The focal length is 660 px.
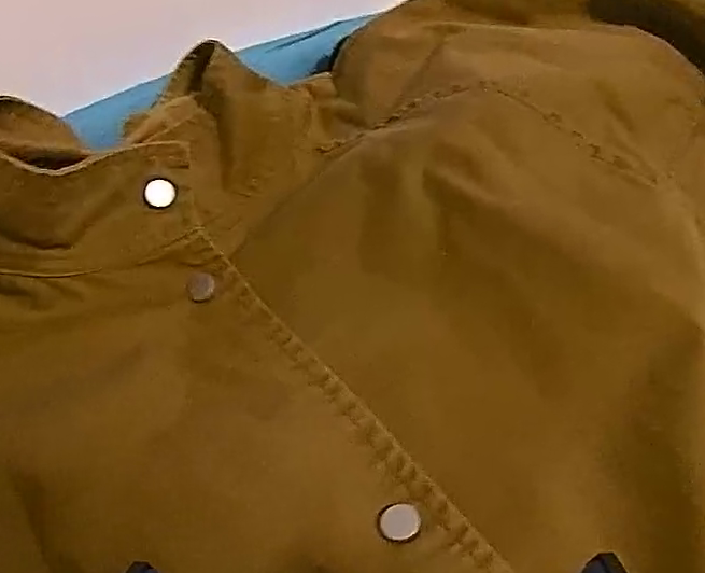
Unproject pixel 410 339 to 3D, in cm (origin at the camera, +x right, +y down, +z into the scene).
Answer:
(2.1, 1.9, 23.8)

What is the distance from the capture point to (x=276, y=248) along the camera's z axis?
27.7 centimetres

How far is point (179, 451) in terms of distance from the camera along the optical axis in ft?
0.683

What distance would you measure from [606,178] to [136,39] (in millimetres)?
249

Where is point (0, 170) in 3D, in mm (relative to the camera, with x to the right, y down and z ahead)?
(-133, -48, 225)

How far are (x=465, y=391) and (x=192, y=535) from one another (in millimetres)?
102

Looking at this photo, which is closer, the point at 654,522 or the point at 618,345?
the point at 654,522

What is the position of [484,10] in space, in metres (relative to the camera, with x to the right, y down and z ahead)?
(0.075, -0.164, 0.360)

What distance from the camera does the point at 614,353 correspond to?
0.738 feet

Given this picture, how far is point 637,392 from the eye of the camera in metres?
0.214

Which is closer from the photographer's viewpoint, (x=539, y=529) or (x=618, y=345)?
(x=539, y=529)

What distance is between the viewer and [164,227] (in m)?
0.283

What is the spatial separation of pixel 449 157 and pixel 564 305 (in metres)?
0.082

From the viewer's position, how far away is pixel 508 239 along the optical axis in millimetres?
257

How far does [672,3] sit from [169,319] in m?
0.346

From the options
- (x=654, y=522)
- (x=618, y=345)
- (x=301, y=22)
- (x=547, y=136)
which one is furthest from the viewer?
(x=301, y=22)

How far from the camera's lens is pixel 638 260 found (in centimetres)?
25.0

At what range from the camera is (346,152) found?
0.306m

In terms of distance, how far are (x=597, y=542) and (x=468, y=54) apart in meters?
0.244

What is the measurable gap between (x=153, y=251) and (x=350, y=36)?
17.0 cm

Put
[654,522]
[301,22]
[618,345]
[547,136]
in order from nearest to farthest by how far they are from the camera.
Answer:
[654,522] → [618,345] → [547,136] → [301,22]

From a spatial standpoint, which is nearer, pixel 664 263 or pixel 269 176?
pixel 664 263

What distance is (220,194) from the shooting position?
0.307 meters
